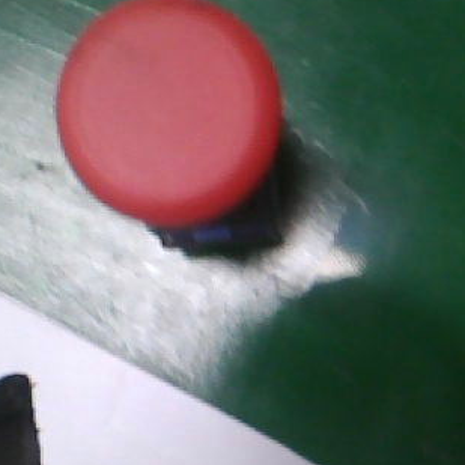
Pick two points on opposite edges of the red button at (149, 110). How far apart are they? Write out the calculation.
True size ≈ 3.5 cm
Edges: (57, 110), (280, 110)
Size in pixels = 280 - 57 = 223 px
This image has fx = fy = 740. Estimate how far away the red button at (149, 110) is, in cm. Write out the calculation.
Depth = focal length * true size / size in pixels = 740 * 3.5 / 223 = 11.6 cm
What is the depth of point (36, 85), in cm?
20.0
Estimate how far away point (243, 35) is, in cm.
11.8
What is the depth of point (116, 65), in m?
0.117
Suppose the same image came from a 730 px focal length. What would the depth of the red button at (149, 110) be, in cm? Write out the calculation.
Depth = focal length * true size / size in pixels = 730 * 3.5 / 223 = 11.5 cm
